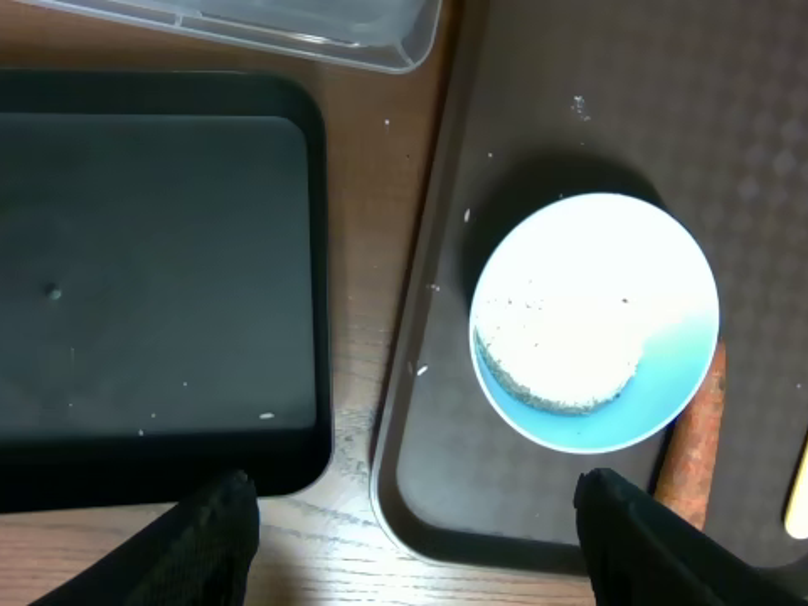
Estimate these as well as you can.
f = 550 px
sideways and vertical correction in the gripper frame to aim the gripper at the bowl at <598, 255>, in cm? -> 9.6 cm to the right / 2.9 cm down.
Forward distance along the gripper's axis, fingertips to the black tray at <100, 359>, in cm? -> 15.8 cm.
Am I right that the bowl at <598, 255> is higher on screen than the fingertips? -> Yes.
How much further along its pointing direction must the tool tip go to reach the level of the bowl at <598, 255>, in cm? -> 19.3 cm.
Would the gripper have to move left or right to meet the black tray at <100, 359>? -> Left.
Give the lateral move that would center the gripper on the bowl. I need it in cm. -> 9.6 cm to the right.
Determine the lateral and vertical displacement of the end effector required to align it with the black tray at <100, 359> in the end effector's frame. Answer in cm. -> 15.4 cm to the left / 7.0 cm down.
